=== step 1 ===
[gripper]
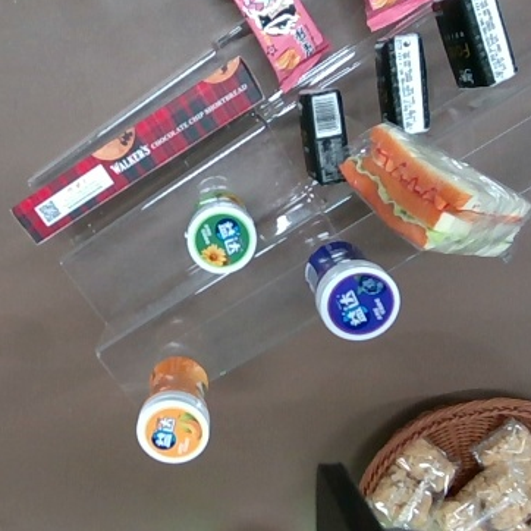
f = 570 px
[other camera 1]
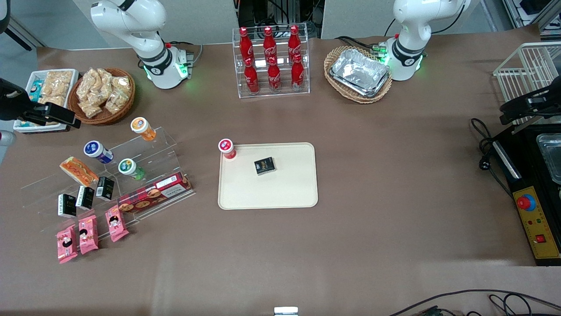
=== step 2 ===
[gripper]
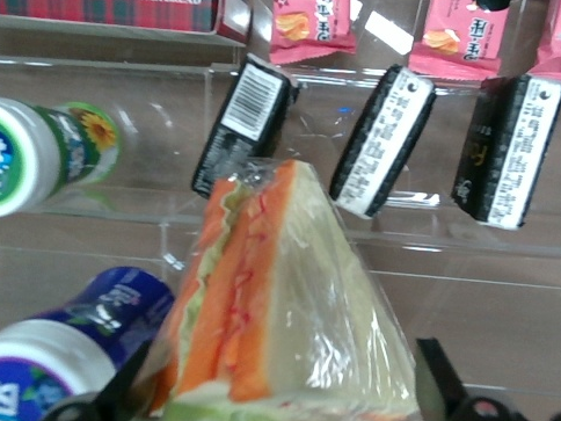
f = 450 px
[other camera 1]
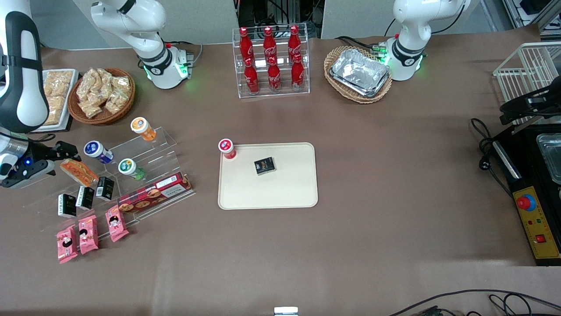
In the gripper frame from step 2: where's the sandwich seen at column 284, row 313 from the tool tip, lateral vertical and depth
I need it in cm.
Left 0.2cm / up 1.7cm / back 1.3cm.
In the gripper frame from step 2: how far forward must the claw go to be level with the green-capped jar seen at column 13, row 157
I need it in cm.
~5.2cm.
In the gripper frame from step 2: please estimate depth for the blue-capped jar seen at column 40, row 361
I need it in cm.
~14.6cm.
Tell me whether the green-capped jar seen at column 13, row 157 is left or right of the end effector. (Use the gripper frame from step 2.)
Left.
